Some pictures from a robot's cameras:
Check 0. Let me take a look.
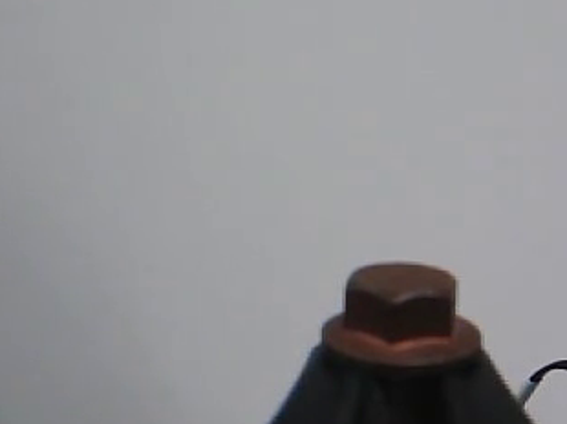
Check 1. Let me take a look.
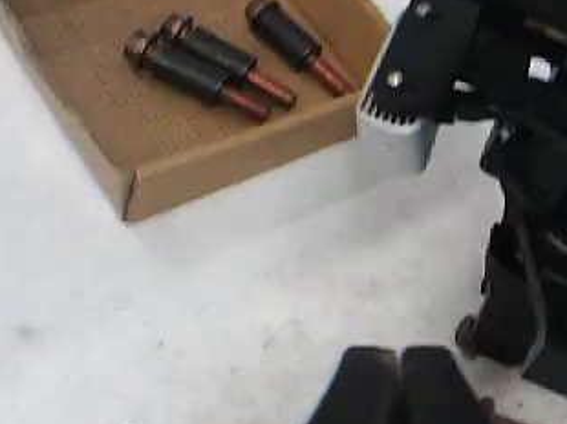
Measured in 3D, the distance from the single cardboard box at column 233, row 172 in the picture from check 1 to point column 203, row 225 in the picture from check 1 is 2.7 cm.
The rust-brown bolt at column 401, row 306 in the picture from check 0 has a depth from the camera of 10.2 cm.
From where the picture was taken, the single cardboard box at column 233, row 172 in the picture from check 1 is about 41.0 cm away.
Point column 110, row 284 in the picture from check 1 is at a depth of 38.3 cm.
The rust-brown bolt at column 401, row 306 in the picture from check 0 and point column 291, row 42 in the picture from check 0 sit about 61.8 cm from each other.
